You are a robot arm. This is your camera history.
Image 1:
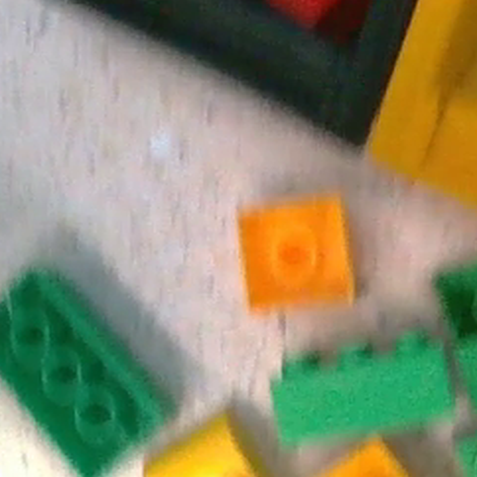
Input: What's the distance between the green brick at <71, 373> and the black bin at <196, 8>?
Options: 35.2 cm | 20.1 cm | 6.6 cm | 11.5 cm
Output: 11.5 cm
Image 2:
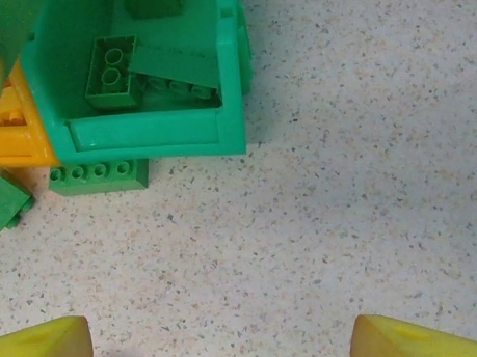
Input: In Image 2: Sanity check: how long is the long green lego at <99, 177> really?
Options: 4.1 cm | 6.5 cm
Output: 6.5 cm
